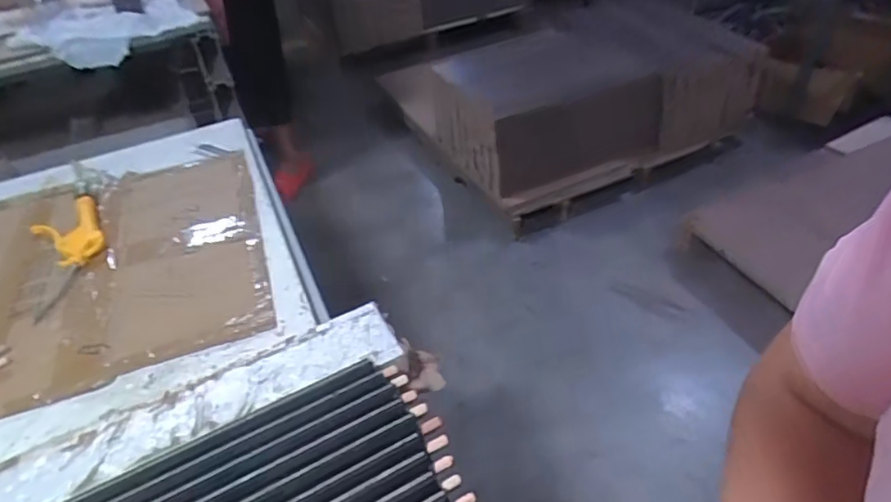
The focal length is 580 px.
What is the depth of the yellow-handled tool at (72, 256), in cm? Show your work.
Opposite edges: (90, 194), (36, 323)
True size across the view ≈ 18.1 cm
Size in pixels = √((90 − 36)² + (323 − 194)²) = 140 px
Depth = focal length × true size ÷ size in pixels = 580 × 18.1 ÷ 140 = 75.0 cm
